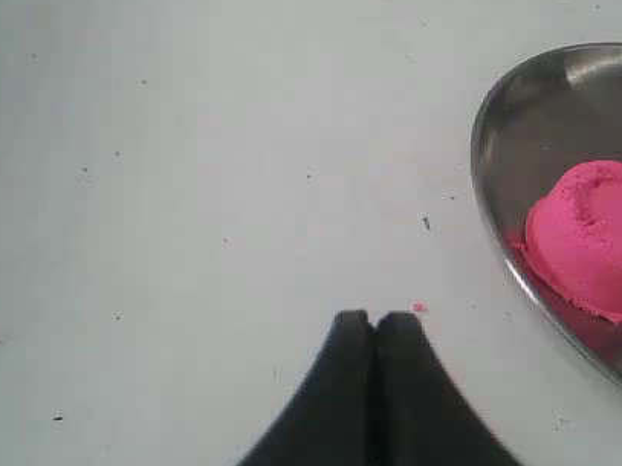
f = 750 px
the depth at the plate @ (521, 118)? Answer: 15 in
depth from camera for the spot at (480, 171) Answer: 13 in
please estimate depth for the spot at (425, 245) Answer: 12 in
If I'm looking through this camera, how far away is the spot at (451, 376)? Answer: 11 in
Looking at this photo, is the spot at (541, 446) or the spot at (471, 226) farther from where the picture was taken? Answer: the spot at (471, 226)
